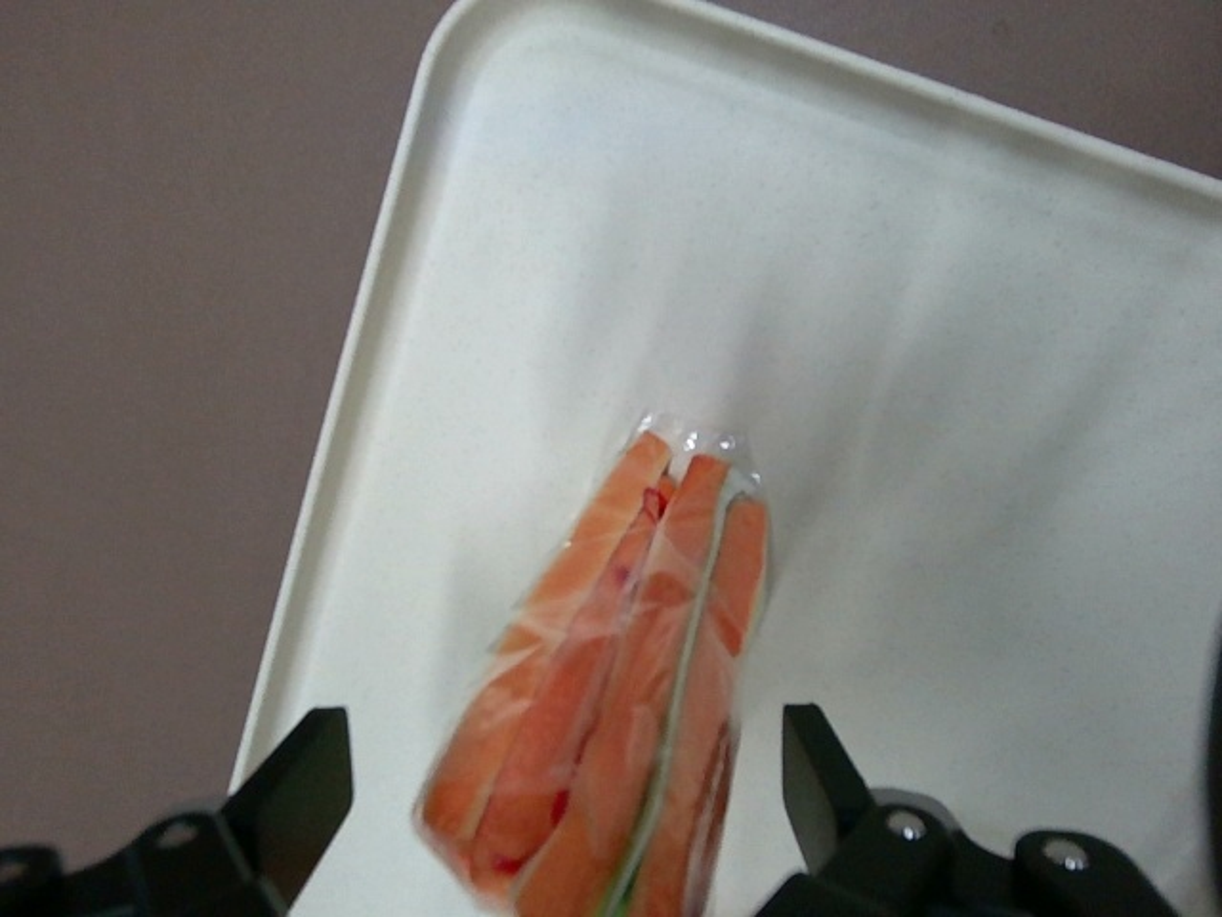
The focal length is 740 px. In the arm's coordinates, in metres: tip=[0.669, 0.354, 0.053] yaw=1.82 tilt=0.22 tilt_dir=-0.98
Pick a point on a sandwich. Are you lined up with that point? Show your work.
Sandwich: at (621, 719)
Where the gripper would land: (573, 712)
Error right in the picture ≈ 0.016 m
Error up in the picture ≈ 0.014 m
Picture right, in the arm's axes = (cos(yaw), sin(yaw)) = (cos(1.82), sin(1.82)) = (-0.247, 0.969)
Picture up, in the arm's axes = (-sin(yaw), cos(yaw)) = (-0.969, -0.247)
Move = error right × picture right + error up × picture up = 0.016 × (-0.247, 0.969) + 0.014 × (-0.969, -0.247) = (-0.018, 0.012) m
New position = tip + move = (0.669, 0.354) + (-0.018, 0.012) = (0.651, 0.366) m
Length of the move = √((-0.018)² + 0.012²) = 0.022 m
Lined up (within 0.02 m)? 0.022 ≥ 0.02, so no
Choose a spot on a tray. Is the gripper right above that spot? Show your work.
Tray: at (955, 381)
Where the gripper would land: (573, 712)
Error right in the picture ≈ 0.083 m
Error up in the picture ≈ 0.064 m
Picture right, in the arm's axes = (cos(yaw), sin(yaw)) = (cos(1.82), sin(1.82)) = (-0.247, 0.969)
Picture up, in the arm's axes = (-sin(yaw), cos(yaw)) = (-0.969, -0.247)
Move = error right × picture right + error up × picture up = 0.083 × (-0.247, 0.969) + 0.064 × (-0.969, -0.247) = (-0.083, 0.065) m
New position = tip + move = (0.669, 0.354) + (-0.083, 0.065) = (0.586, 0.419) m
Length of the move = √((-0.083)² + 0.065²) = 0.105 m
Lined up (within 0.02 m)? 0.105 ≥ 0.02, so no
